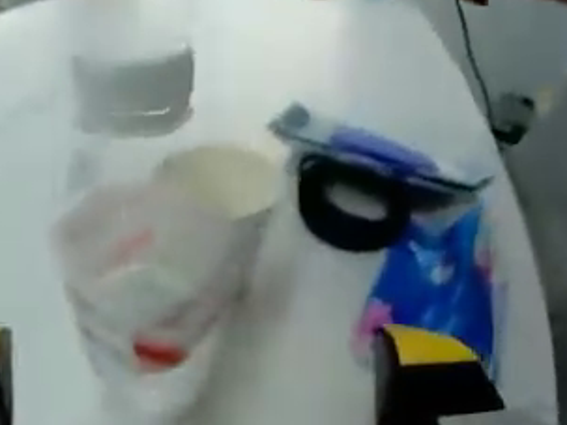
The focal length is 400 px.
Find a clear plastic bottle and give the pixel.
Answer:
(133, 92)

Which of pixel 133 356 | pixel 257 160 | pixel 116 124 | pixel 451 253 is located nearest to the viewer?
pixel 116 124

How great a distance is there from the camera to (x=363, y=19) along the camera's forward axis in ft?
3.530

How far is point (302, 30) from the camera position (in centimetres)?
83.4

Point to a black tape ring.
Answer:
[352, 205]

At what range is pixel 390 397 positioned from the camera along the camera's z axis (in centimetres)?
9.3

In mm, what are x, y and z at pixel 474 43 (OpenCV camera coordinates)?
(1240, -963, 2104)

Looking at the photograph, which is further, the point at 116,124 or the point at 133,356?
the point at 133,356

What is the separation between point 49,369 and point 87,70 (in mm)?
180

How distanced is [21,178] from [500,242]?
1.474 feet

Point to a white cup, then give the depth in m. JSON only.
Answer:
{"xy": [223, 184], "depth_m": 0.214}

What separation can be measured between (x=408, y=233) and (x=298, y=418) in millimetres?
174

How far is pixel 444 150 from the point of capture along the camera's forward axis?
0.467m

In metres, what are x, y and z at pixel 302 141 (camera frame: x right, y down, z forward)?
(0.017, -0.061, 0.341)

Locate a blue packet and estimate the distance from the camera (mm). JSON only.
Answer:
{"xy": [433, 272], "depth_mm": 272}

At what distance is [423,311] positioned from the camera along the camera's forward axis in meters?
0.241

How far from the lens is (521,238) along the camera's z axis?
352 millimetres

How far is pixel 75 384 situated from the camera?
0.180 metres

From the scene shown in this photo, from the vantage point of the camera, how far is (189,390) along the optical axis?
0.196m

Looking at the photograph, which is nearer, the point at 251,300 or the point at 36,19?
the point at 251,300

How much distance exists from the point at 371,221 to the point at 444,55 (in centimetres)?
77.8
